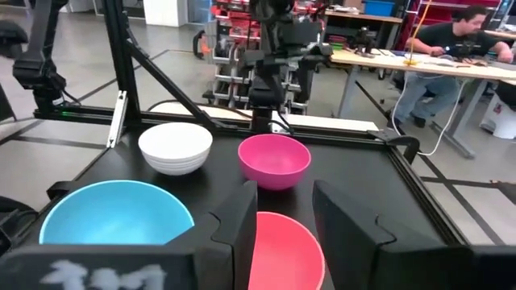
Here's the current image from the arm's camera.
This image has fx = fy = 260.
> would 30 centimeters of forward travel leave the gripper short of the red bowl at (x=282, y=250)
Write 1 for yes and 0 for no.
0
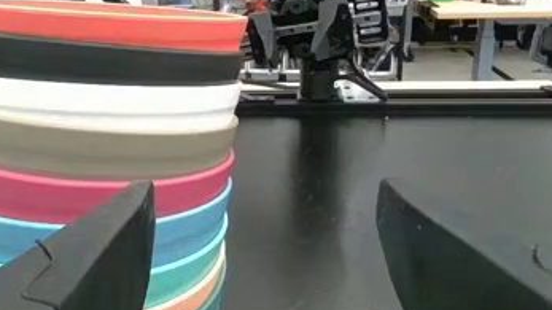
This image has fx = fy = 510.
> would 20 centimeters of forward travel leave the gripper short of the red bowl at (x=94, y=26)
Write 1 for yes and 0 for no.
0
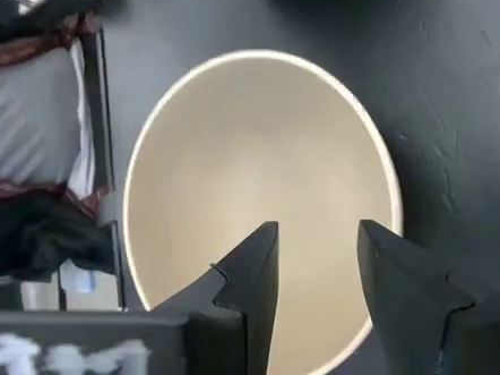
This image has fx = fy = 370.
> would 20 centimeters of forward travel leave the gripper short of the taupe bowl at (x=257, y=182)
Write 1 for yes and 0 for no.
0
